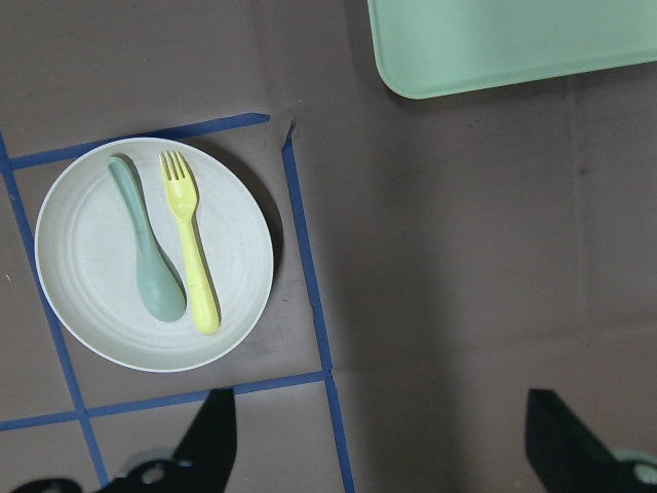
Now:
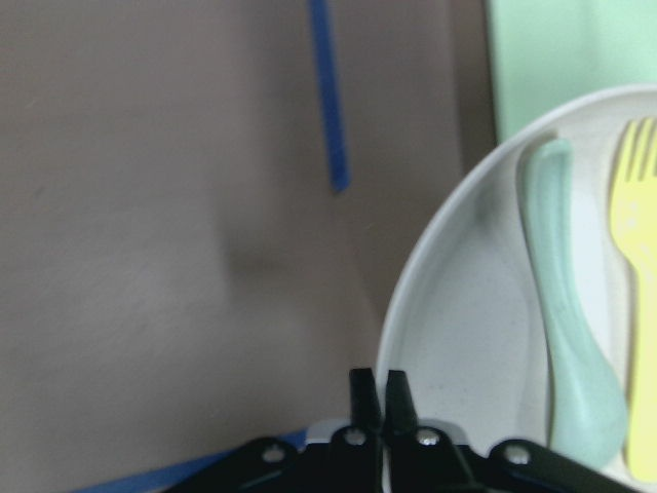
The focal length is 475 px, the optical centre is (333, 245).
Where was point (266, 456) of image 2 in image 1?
on the gripper
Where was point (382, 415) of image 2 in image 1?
on the gripper
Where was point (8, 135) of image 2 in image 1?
out of view
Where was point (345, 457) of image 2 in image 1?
on the gripper
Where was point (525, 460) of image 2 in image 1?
on the gripper
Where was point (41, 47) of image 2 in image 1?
out of view
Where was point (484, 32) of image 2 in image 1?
out of view
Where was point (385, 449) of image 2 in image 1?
on the gripper
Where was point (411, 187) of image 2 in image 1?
out of view
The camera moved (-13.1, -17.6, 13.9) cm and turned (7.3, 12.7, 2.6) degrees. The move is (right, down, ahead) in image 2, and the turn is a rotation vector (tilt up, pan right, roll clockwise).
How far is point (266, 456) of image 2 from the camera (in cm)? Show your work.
Match in image 1: it moves with the camera, so can't triangulate
Depth by eye ≈ 10.6 cm
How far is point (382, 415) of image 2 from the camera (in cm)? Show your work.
Match in image 1: it moves with the camera, so can't triangulate
Depth by eye ≈ 13.1 cm
